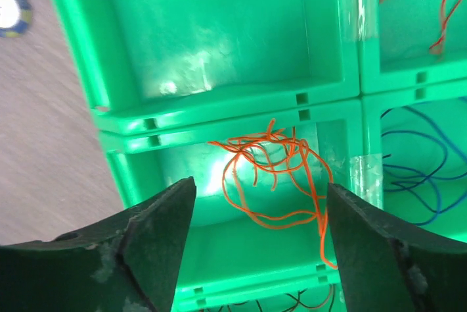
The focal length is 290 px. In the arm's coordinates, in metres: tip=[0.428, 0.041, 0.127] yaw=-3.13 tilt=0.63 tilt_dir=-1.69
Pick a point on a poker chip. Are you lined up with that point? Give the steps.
Poker chip: at (6, 9)
Where the gripper would land if it went straight down: (249, 145)
Gap right in the image: about -0.177 m
Gap up in the image: about 0.102 m
Image right, in the arm's axes = (cos(yaw), sin(yaw)) = (cos(-3.13), sin(-3.13)) = (-1.000, -0.012)
Image up, in the arm's axes = (-sin(yaw), cos(yaw)) = (0.012, -1.000)
Move = gap right * image right + gap up * image up = -0.177 * (-1.000, -0.012) + 0.102 * (0.012, -1.000) = (0.178, -0.100) m
New position = tip + move = (0.428, 0.041) + (0.178, -0.100) = (0.606, -0.059) m
Distance to move = sqrt(0.178^2 + (-0.100)^2) = 0.204 m
Lined up (within 0.02 m)? 0.204 >= 0.02, so no
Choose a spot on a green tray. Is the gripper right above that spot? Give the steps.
Green tray: at (192, 60)
Where the gripper would land if it went straight down: (249, 145)
Gap right in the image: about -0.045 m
Gap up in the image: about 0.070 m
Image right, in the arm's axes = (cos(yaw), sin(yaw)) = (cos(-3.13), sin(-3.13)) = (-1.000, -0.012)
Image up, in the arm's axes = (-sin(yaw), cos(yaw)) = (0.012, -1.000)
Move = gap right * image right + gap up * image up = -0.045 * (-1.000, -0.012) + 0.070 * (0.012, -1.000) = (0.046, -0.069) m
New position = tip + move = (0.428, 0.041) + (0.046, -0.069) = (0.474, -0.028) m
Distance to move = sqrt(0.046^2 + (-0.069)^2) = 0.083 m
Lined up (within 0.02 m)? 0.083 >= 0.02, so no
